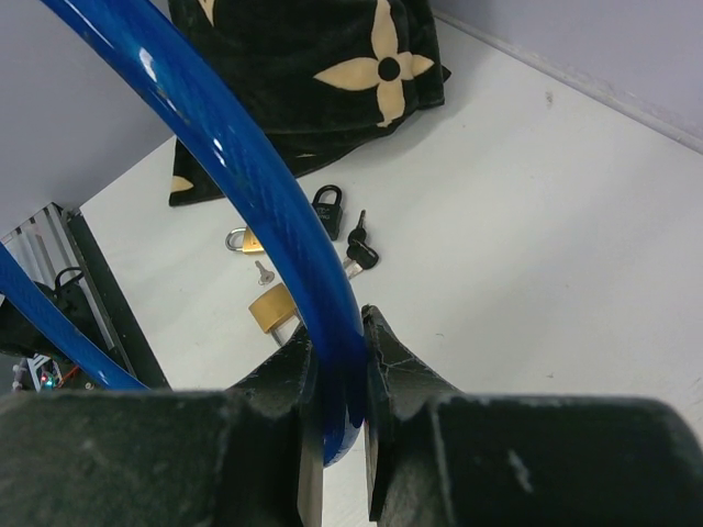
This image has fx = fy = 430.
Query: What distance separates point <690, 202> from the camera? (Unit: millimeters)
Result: 501 millimeters
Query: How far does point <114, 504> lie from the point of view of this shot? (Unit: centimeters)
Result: 3.0 centimeters
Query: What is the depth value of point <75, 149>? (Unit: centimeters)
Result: 75.1 centimeters
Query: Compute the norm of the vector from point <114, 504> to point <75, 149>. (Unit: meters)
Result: 0.889 meters
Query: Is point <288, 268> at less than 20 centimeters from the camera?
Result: Yes
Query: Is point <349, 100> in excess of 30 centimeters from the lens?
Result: Yes
